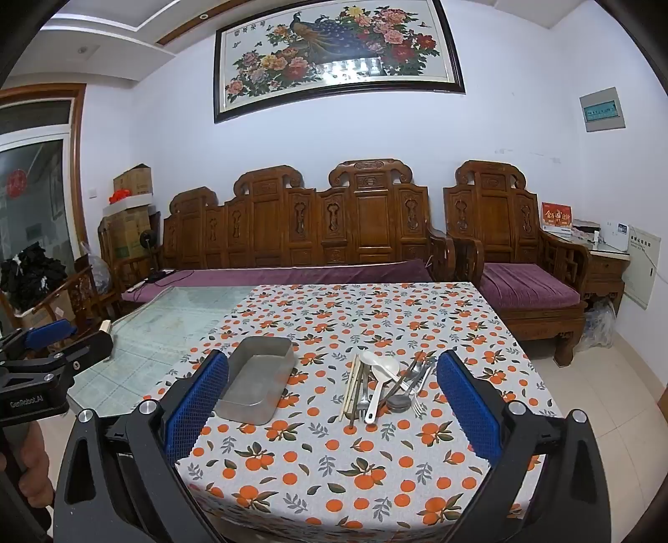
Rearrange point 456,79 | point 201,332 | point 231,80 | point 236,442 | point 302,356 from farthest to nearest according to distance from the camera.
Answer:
point 231,80 → point 456,79 → point 201,332 → point 302,356 → point 236,442

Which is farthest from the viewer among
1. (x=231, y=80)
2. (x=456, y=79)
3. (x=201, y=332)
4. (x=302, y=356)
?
(x=231, y=80)

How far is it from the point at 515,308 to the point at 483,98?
4.555ft

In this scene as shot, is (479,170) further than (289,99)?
No

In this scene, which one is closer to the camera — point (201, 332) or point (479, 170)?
point (201, 332)

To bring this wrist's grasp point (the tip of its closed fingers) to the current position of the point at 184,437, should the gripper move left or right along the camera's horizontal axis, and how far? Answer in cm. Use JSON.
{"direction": "left", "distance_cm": 5.1}

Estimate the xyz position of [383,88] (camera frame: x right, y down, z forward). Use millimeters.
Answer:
(329, -1248, 1296)

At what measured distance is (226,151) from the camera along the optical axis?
1.645 metres

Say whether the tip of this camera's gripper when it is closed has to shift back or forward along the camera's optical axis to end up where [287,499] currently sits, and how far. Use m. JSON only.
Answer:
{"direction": "forward", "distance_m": 0.120}

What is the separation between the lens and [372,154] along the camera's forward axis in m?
1.479

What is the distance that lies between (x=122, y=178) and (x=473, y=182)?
113.43 inches

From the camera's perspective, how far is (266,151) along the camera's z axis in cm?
159.8

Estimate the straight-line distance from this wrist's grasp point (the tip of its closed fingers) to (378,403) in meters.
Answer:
0.312

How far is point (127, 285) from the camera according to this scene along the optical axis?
5.053 ft

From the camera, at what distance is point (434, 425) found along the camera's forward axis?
1.146 feet

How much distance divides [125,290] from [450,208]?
2.378 meters

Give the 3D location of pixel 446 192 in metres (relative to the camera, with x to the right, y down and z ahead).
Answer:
(0.714, -0.557, 1.427)

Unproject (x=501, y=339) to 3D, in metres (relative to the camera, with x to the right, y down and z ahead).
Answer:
(0.420, 0.143, 0.530)

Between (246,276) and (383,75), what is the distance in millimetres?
1596

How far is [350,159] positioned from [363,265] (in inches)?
27.21

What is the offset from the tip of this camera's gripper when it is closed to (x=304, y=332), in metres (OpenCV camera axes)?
(-0.075, 0.098, 0.544)

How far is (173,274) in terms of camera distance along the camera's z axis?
5.819 ft

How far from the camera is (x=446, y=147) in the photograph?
136.0 cm

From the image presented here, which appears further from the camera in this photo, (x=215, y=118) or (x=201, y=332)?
(x=215, y=118)

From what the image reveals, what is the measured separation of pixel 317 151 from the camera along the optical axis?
154.0cm

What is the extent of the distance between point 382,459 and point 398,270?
3.839 ft

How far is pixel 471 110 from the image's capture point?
4.011 ft
